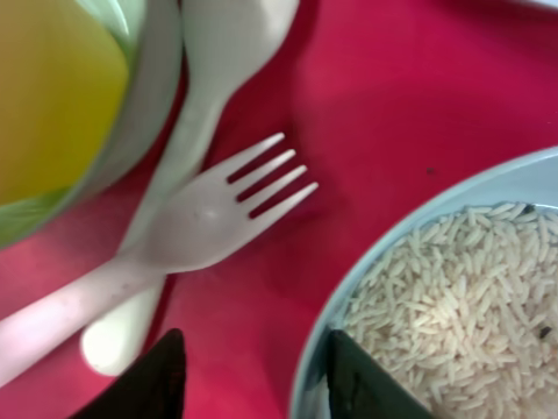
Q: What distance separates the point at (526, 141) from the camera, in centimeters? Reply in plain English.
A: I'd say 10.9 cm.
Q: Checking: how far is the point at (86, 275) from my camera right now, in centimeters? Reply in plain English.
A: The depth is 12.2 cm.
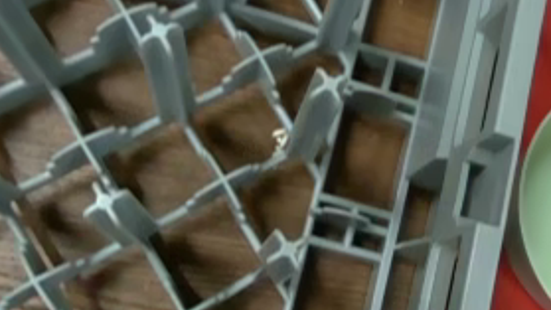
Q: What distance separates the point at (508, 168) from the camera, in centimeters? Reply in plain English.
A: I'd say 19.2 cm.
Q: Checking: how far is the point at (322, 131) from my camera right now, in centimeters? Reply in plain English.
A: The depth is 22.6 cm.
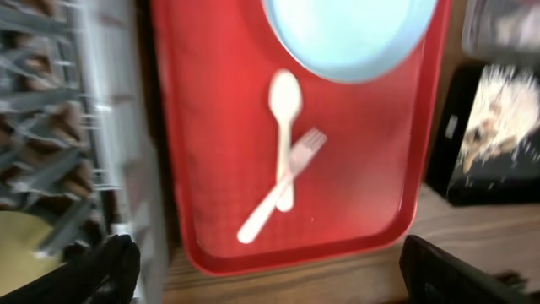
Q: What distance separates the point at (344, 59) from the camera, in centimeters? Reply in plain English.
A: I'd say 29.3 cm.
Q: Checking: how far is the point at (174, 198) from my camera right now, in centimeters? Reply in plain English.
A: The depth is 29.7 cm.
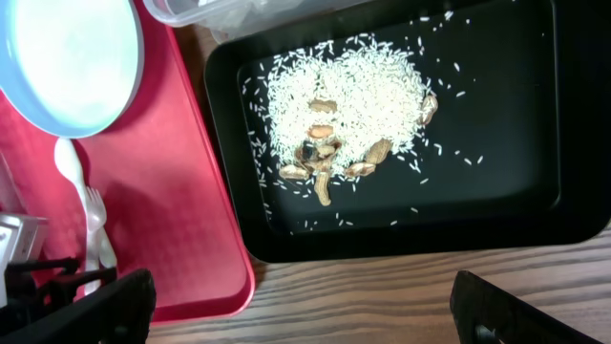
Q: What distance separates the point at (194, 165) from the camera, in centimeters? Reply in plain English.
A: I'd say 31.3 cm.
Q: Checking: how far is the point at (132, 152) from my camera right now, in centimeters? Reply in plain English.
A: The depth is 32.6 cm.
